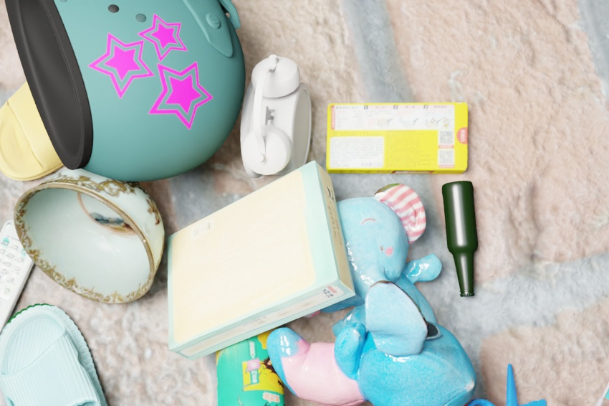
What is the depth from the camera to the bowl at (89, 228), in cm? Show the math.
Opposite edges: (17, 236), (165, 236)
True span across the line of sight ≈ 16.0 cm
Span in the image = 165 − 17 = 148 px
Focal length ≈ 660 px
Depth = focal length × true span ÷ span in the image = 660 × 16.0 ÷ 148 = 71.4 cm
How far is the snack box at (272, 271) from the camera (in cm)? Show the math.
Opposite edges: (168, 298), (341, 228)
True span across the line of sight ≈ 18.8 cm
Span in the image = √((341 − 168)² + (298 − 228)²) = 187 px
Depth = focal length × true span ÷ span in the image = 660 × 18.8 ÷ 187 = 66.4 cm
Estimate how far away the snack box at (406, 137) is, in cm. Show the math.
Opposite edges: (326, 137), (468, 137)
True span across the line of sight ≈ 15.7 cm
Span in the image = 468 − 326 = 142 px
Depth = focal length × true span ÷ span in the image = 660 × 15.7 ÷ 142 = 73.0 cm
